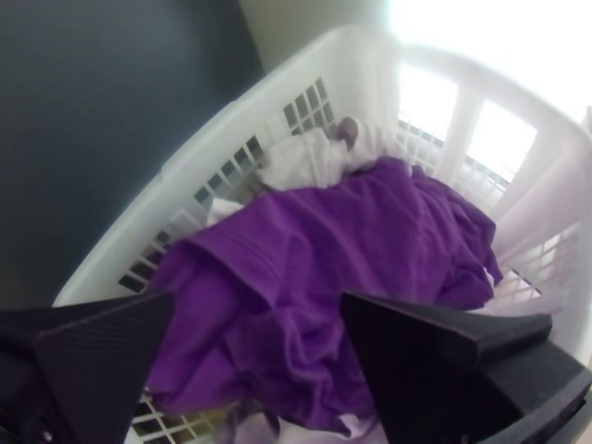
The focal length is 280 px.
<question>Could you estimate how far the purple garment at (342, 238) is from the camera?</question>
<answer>225 mm</answer>
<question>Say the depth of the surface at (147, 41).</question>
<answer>584 mm</answer>
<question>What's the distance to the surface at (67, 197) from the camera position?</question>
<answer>608 mm</answer>
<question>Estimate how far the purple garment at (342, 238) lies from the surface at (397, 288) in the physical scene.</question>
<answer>61 mm</answer>
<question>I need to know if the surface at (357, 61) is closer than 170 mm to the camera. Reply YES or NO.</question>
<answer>NO</answer>
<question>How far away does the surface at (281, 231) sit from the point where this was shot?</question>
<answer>208 mm</answer>
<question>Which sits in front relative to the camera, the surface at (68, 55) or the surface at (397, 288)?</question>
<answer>the surface at (397, 288)</answer>
